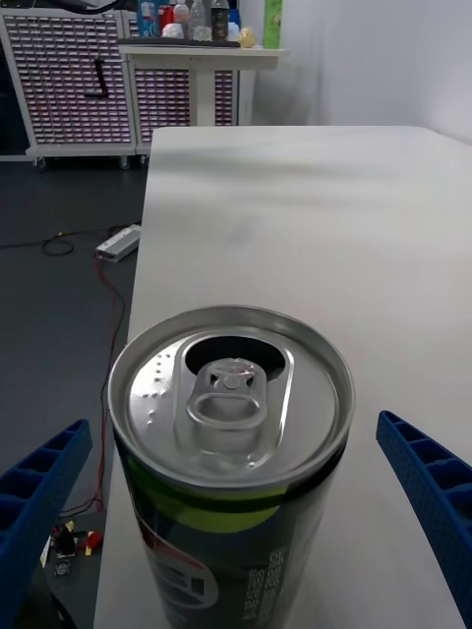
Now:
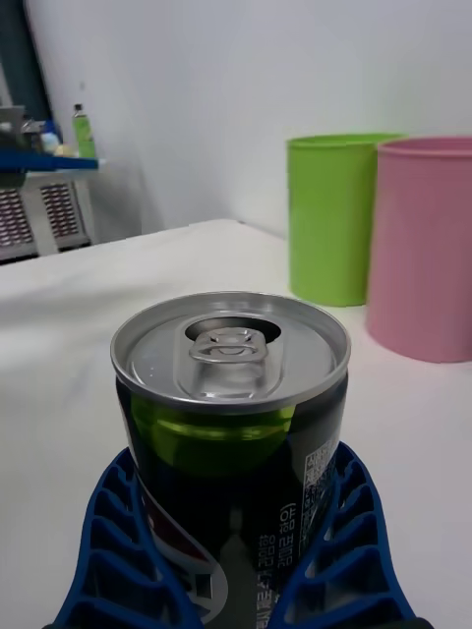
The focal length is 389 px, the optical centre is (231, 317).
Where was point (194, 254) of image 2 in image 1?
[378, 152]
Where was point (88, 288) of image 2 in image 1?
[256, 159]
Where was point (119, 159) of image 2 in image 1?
[299, 56]
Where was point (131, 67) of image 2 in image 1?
out of view
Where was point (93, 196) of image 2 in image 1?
[258, 101]
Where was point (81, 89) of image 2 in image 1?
out of view
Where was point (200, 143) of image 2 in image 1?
[415, 27]
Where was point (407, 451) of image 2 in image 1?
out of view
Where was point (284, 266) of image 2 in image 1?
out of view
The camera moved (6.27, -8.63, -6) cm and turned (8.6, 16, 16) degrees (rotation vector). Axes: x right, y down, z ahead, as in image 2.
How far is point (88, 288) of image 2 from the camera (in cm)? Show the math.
In image 1: (256, 159)
Lens distortion: small
Corrected for the turn = (256, 159) rotated by (-8.6, -16, -16) degrees = (112, 233)
Disparity in y = 233 - 288 = -55 px
Pixels from centre = 233 - 317 = -84 px
Depth = (focal length * move down - pixels from centre * move ahead) / disparity = (389 * (-8.63) - (-84) * (-6)) / (-55) = (-3357.07 - 504) / (-55) = -3861.07 / (-55) = 70.2 cm
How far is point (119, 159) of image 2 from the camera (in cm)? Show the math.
In image 1: (299, 56)
Lens distortion: too large to triangulate
Depth by eye ≈ 178.9 cm
